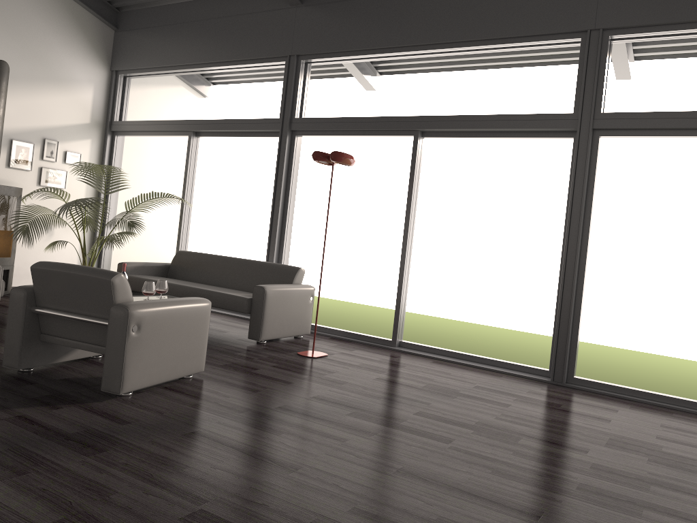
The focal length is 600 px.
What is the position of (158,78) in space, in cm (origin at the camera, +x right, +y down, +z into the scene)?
(-293, -245, 928)

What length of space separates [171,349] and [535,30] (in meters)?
4.15

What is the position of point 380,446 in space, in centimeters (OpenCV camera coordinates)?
(16, 108, 312)

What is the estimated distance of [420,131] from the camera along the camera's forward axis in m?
6.12

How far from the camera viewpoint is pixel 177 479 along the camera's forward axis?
2.46 m

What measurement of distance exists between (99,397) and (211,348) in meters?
1.73

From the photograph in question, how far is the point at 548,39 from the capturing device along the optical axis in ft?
17.8

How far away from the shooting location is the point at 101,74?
845cm

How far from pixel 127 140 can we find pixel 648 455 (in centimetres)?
786

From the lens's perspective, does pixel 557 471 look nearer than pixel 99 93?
Yes

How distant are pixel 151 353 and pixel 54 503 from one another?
1.49 metres

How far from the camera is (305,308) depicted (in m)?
6.09

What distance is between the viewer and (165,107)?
946cm

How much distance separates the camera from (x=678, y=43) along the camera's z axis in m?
6.35

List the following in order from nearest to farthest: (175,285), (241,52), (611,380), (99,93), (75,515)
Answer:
1. (75,515)
2. (611,380)
3. (175,285)
4. (241,52)
5. (99,93)

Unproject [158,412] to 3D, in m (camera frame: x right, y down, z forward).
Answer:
(-1.04, 0.95, 3.28)

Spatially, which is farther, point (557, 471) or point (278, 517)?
point (557, 471)

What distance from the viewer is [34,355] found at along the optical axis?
3797 mm

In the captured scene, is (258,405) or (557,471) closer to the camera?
(557,471)

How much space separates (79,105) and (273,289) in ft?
14.9

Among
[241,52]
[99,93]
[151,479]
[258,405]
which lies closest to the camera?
[151,479]

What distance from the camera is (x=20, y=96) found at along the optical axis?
24.6 feet

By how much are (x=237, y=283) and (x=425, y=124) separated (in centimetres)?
258
